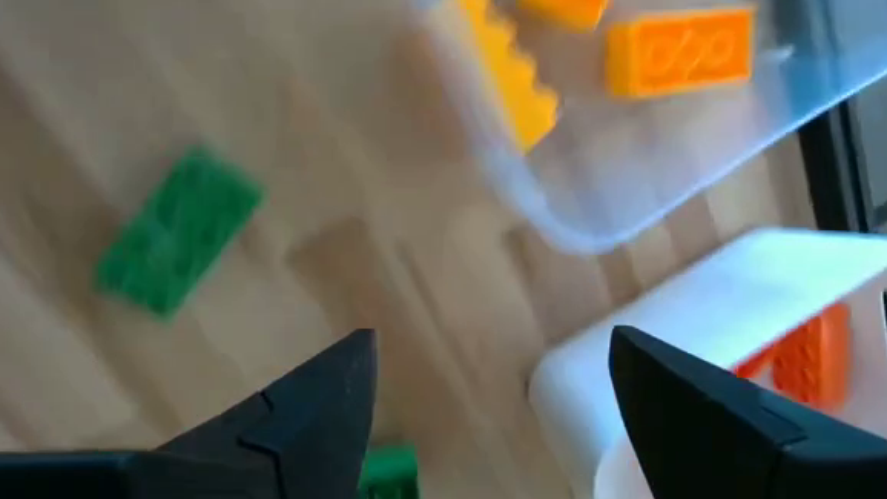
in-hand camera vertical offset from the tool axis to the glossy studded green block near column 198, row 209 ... 9mm up.
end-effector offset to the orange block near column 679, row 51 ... 92mm to the right, 67mm up, 144mm forward.
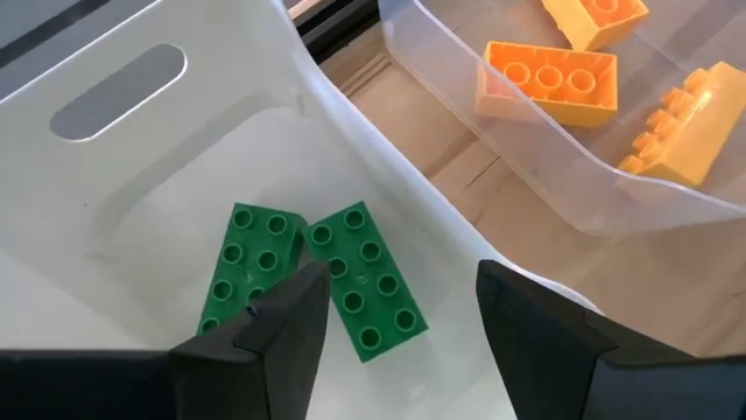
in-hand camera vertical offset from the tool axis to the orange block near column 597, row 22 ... 82mm up.
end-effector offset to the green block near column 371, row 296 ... 12mm to the left, 35mm down, 45mm forward.
